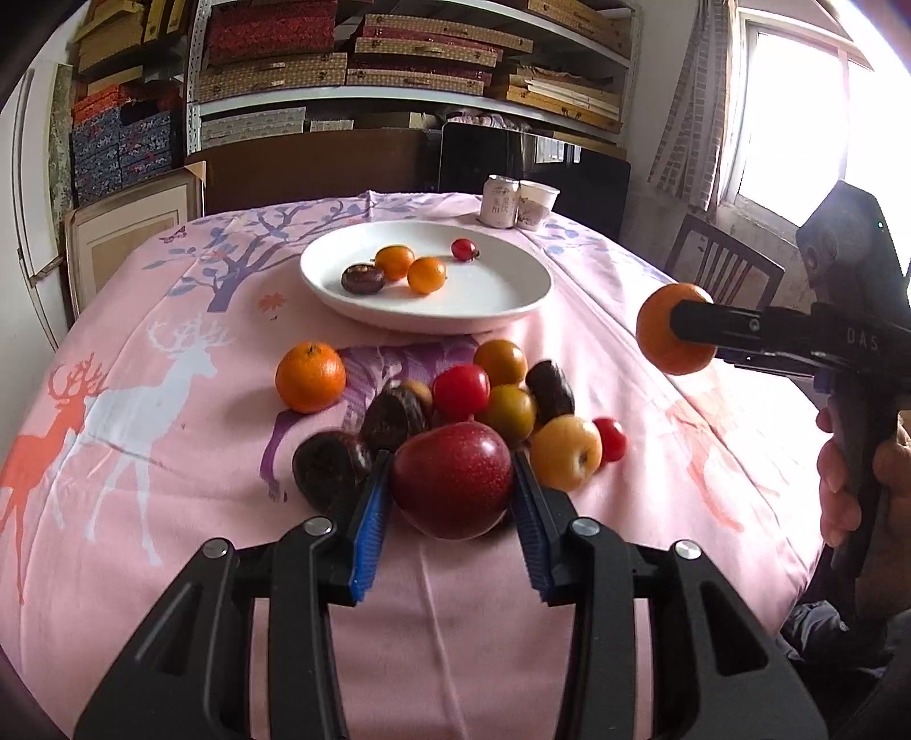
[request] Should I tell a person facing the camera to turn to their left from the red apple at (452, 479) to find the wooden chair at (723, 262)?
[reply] yes
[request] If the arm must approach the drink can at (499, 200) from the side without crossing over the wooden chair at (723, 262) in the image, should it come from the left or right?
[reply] left
